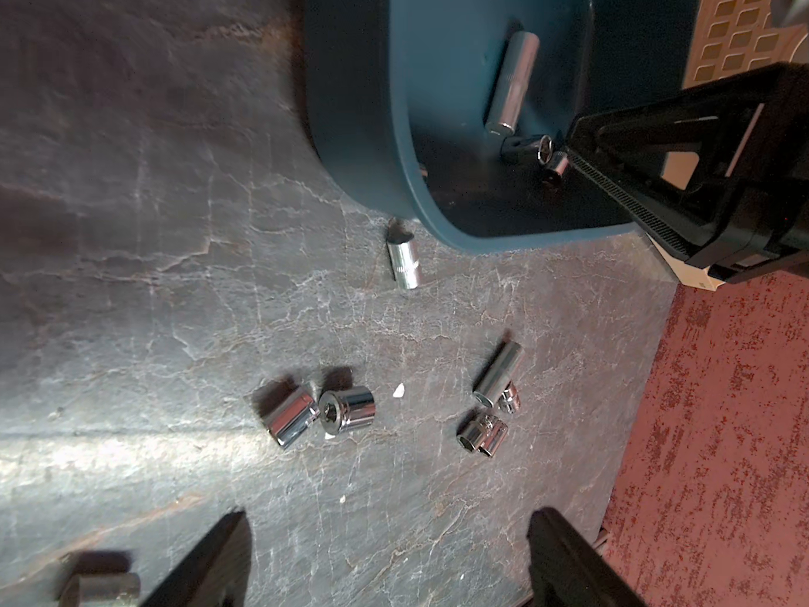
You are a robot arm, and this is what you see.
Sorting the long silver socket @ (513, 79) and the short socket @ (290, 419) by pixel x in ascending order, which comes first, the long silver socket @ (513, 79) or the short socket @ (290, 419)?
the short socket
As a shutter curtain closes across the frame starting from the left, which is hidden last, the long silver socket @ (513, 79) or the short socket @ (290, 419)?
the long silver socket
